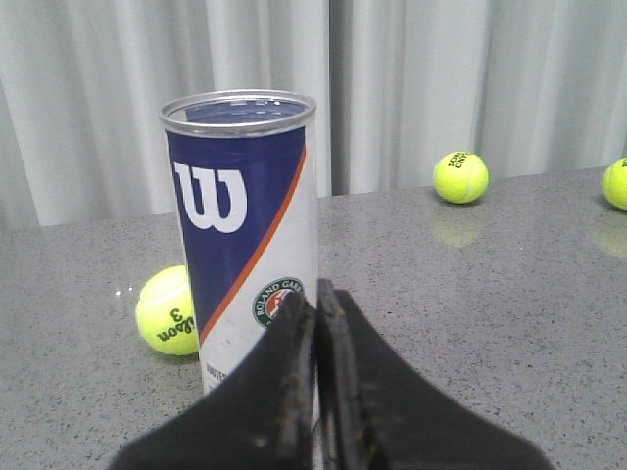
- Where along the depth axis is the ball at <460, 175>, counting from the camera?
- 59.0 cm
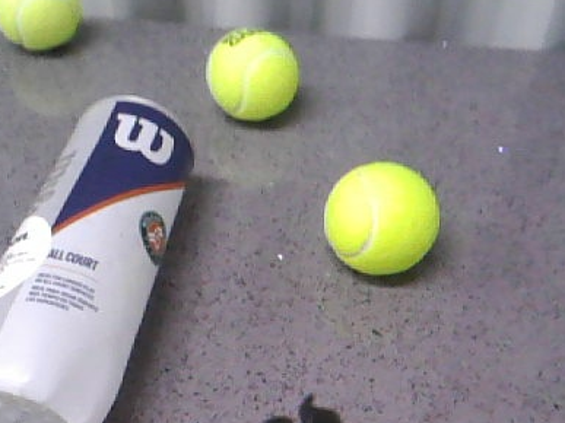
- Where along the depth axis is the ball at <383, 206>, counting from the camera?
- 39.7 cm
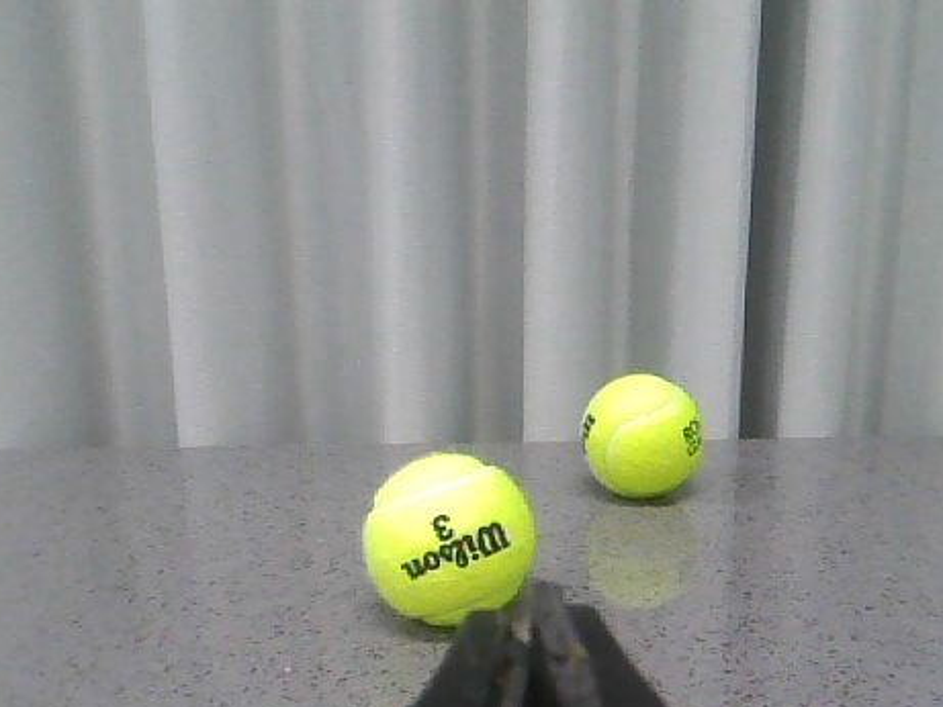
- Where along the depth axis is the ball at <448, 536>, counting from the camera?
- 37.1 cm
